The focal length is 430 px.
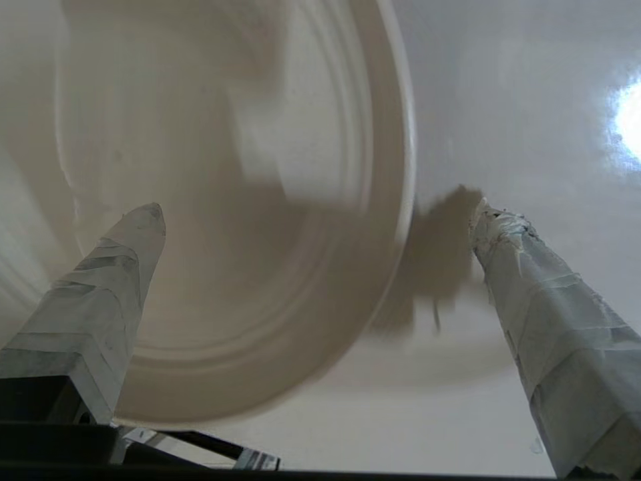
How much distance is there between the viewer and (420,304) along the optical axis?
5.72 inches

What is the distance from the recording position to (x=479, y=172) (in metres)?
0.126

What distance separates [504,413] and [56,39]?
0.217 metres

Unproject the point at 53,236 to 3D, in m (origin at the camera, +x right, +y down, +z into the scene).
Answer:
(-0.112, -0.002, 0.173)

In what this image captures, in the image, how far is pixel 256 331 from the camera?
0.517 ft

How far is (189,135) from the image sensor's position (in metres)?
0.164

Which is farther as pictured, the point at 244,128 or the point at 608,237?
the point at 244,128

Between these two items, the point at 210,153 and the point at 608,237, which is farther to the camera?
the point at 210,153

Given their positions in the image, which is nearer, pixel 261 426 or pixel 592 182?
pixel 592 182

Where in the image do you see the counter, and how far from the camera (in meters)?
[558, 100], 0.116 meters

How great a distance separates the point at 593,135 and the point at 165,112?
0.463 feet

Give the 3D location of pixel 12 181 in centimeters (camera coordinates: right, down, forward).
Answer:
(-12.7, -2.5, 16.9)

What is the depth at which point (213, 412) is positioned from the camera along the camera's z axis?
14.7cm

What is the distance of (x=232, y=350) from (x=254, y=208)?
0.053 m

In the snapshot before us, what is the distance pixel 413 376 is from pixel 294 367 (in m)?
0.043

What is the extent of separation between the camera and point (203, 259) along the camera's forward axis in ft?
0.542

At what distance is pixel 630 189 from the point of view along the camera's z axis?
0.397 feet

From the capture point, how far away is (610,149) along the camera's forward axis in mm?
118

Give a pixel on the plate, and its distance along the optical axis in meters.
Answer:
(191, 201), 0.165 meters
